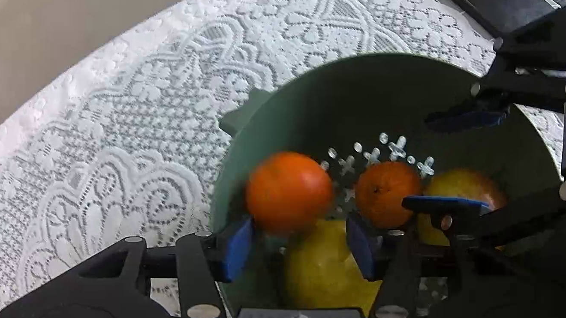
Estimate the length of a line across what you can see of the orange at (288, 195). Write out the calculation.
Physical size ≈ 3.9 cm
Opposite edges: (262, 162), (312, 224)
Size in the image = √((312 - 262)² + (224 - 162)²) = 80 px
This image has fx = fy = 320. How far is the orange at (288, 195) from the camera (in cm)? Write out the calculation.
Distance = focal length · physical size / size in the image = 320 · 3.9 / 80 = 15.6 cm
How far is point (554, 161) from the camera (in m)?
0.146
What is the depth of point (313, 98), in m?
0.195
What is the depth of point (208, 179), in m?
0.252
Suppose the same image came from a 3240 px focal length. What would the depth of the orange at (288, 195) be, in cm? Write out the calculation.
Distance = focal length · physical size / size in the image = 3240 · 3.9 / 80 = 157.9 cm
